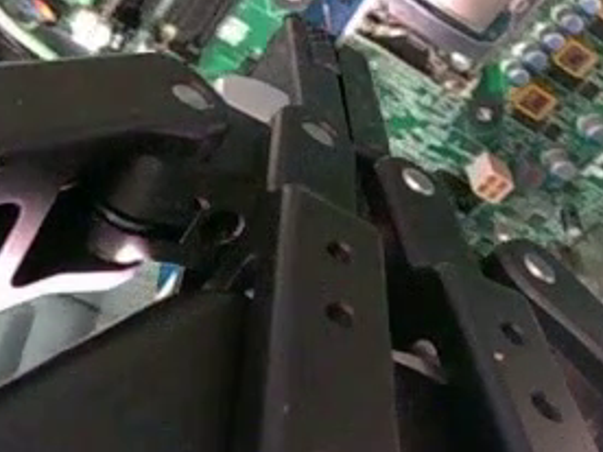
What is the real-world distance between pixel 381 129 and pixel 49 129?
2.60 inches

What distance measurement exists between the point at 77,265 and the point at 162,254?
0.011 metres

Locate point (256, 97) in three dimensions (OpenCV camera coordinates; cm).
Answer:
(-0.7, -2.1, 13.9)

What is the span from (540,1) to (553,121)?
4.7 centimetres

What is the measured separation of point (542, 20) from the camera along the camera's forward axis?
0.259m

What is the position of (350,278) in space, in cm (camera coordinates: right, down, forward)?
(0.5, 0.5, 9.3)

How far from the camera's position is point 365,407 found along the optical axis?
0.255 ft

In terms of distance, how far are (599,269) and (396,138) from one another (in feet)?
0.295

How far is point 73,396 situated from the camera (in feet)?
0.236

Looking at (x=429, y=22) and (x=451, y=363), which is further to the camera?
(x=429, y=22)

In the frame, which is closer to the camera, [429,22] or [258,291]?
[258,291]

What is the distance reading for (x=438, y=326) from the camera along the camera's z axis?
102mm

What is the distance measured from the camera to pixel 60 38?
0.854 ft

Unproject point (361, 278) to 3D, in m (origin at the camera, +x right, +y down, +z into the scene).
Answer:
(0.006, 0.005, 0.094)

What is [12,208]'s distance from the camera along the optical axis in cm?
9.8

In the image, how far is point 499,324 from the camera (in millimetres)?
100

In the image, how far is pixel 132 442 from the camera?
71 mm

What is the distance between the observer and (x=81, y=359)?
0.076 metres
